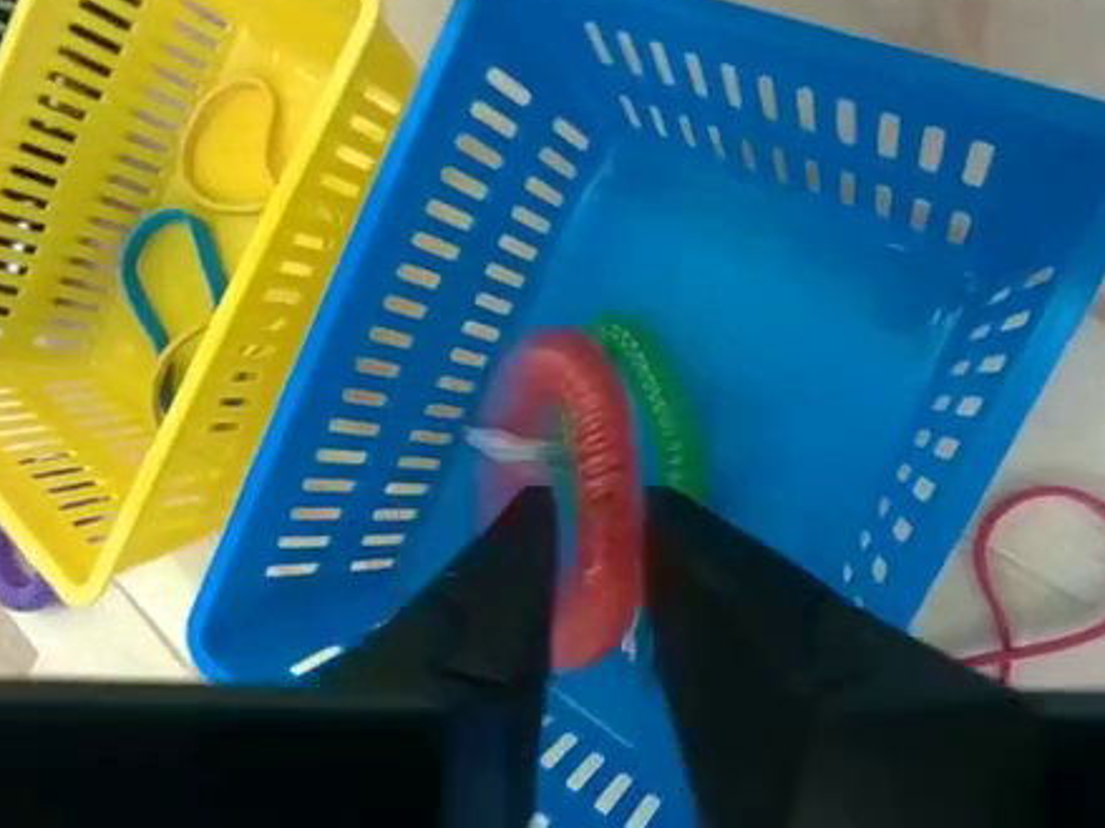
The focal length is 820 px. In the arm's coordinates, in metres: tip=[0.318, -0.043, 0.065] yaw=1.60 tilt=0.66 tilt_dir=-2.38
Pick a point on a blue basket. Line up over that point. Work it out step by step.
Blue basket: at (708, 169)
Going straight down, the gripper lands at: (732, 500)
Error right in the image ≈ -0.002 m
Error up in the image ≈ 0.071 m
Image right, in the arm's axes = (cos(yaw), sin(yaw)) = (cos(1.60), sin(1.60)) = (-0.029, 1.000)
Image up, in the arm's axes = (-sin(yaw), cos(yaw)) = (-1.000, -0.029)
Move = error right × image right + error up × image up = -0.002 × (-0.029, 1.000) + 0.071 × (-1.000, -0.029) = (-0.071, -0.004) m
Target = tip + move = (0.318, -0.043) + (-0.071, -0.004) = (0.247, -0.047) m
Distance to move = √((-0.071)² + (-0.004)²) = 0.071 m
Lined up before the move (within 0.02 m)? 0.071 ≥ 0.02, so no
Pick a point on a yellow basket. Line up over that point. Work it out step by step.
Yellow basket: at (177, 11)
Going straight down, the gripper lands at: (732, 500)
Error right in the image ≈ -0.149 m
Error up in the image ≈ 0.137 m
Image right, in the arm's axes = (cos(yaw), sin(yaw)) = (cos(1.60), sin(1.60)) = (-0.029, 1.000)
Image up, in the arm's axes = (-sin(yaw), cos(yaw)) = (-1.000, -0.029)
Move = error right × image right + error up × image up = -0.149 × (-0.029, 1.000) + 0.137 × (-1.000, -0.029) = (-0.133, -0.153) m
Target = tip + move = (0.318, -0.043) + (-0.133, -0.153) = (0.185, -0.196) m
Distance to move = √((-0.133)² + (-0.153)²) = 0.203 m
Lined up before the move (within 0.02 m)? 0.203 ≥ 0.02, so no
